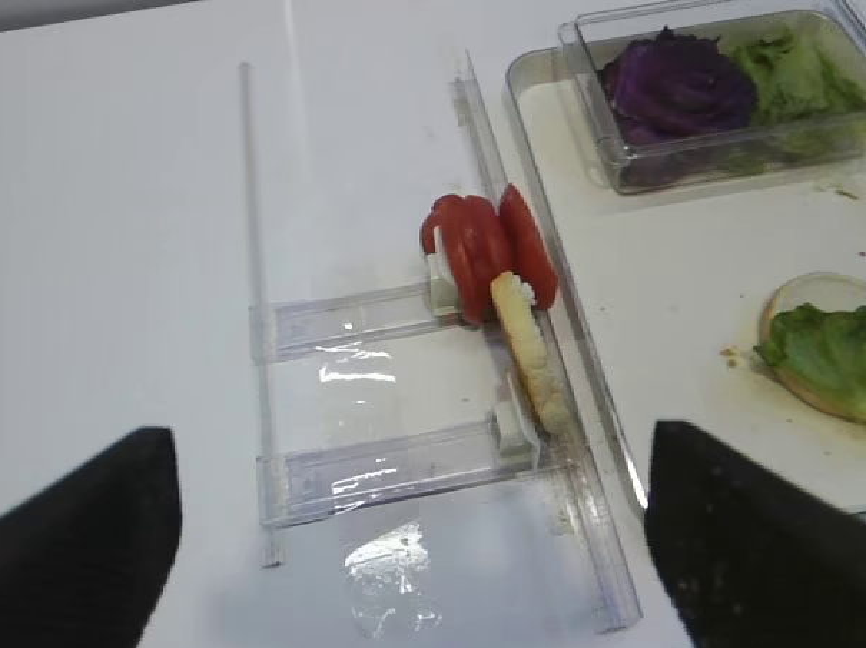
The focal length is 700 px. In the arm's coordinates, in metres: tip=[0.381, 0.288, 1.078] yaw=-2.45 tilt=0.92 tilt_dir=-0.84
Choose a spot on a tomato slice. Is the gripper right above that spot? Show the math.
Tomato slice: pixel (533, 265)
Where the gripper would land: (433, 644)
Offset right in the image ≈ 0.061 m
Offset up in the image ≈ 0.183 m
Image right, in the arm's axes = (cos(yaw), sin(yaw)) = (cos(-2.45), sin(-2.45)) = (-0.770, -0.638)
Image up, in the arm's axes = (-sin(yaw), cos(yaw)) = (0.638, -0.770)
Move = offset right × image right + offset up × image up = 0.061 × (-0.770, -0.638) + 0.183 × (0.638, -0.770) = (0.070, -0.180) m
Target = tip + move = (0.381, 0.288) + (0.070, -0.180) = (0.451, 0.108) m
Distance to move = √(0.070² + (-0.180)²) = 0.193 m
Lined up (within 0.02 m)? 0.193 ≥ 0.02, so no
